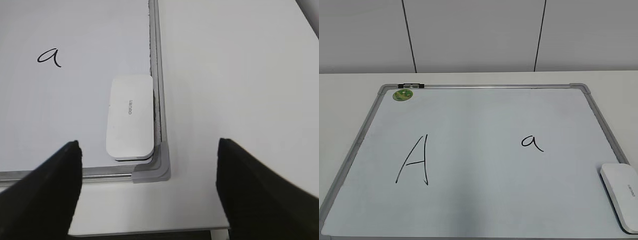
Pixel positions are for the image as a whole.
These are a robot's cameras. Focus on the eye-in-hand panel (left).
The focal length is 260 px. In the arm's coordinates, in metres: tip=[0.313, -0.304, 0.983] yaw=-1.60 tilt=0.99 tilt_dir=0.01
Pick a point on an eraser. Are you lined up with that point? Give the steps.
Eraser: pixel (131, 117)
Spot straight below the gripper: (157, 223)
Offset right in the image: about -0.031 m
Offset up in the image: about 0.128 m
Image right, in the arm's axes = (cos(yaw), sin(yaw)) = (cos(-1.60), sin(-1.60)) = (-0.029, -1.000)
Image up, in the arm's axes = (-sin(yaw), cos(yaw)) = (1.000, -0.029)
Move = offset right * image right + offset up * image up = -0.031 * (-0.029, -1.000) + 0.128 * (1.000, -0.029) = (0.129, 0.027) m
New position = tip + move = (0.313, -0.304) + (0.129, 0.027) = (0.442, -0.277) m
Length of the move = sqrt(0.129^2 + 0.027^2) = 0.132 m
Lined up (within 0.02 m)? 0.132 >= 0.02, so no
